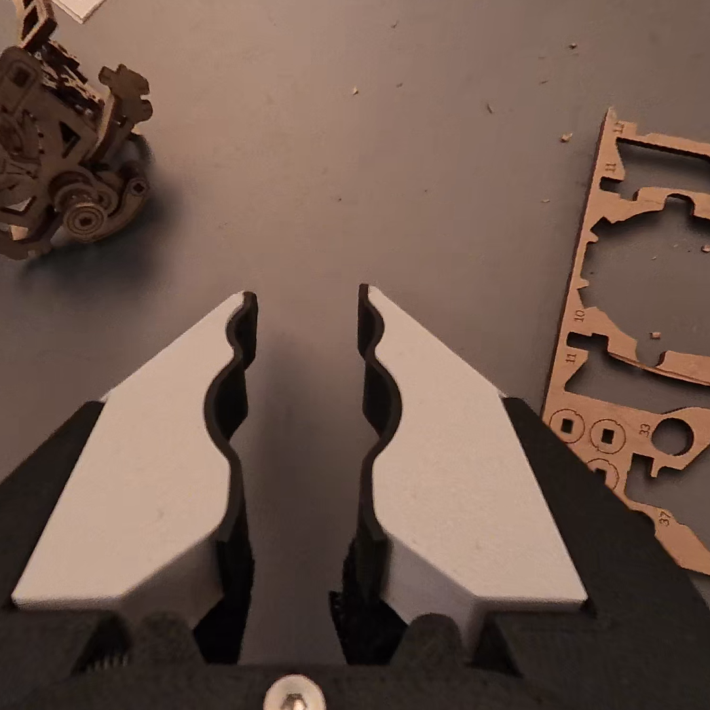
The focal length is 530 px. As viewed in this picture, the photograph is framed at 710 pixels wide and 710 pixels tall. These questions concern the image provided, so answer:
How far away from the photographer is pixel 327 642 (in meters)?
0.164

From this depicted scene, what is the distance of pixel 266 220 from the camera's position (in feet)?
0.589

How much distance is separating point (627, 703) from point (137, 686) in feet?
0.162

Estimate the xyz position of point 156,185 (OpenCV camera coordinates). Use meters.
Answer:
(-0.072, -0.061, 0.181)

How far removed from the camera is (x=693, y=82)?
18.5 centimetres

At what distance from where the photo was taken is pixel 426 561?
0.069 m

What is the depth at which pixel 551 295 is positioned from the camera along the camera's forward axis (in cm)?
17.7

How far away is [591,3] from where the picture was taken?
189 millimetres

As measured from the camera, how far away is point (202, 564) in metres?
0.069

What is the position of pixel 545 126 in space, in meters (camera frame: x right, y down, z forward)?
(0.062, -0.078, 0.184)

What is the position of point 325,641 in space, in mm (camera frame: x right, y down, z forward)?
(-11, 87, 164)

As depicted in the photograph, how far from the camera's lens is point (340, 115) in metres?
0.184

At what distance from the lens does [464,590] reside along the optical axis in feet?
0.217
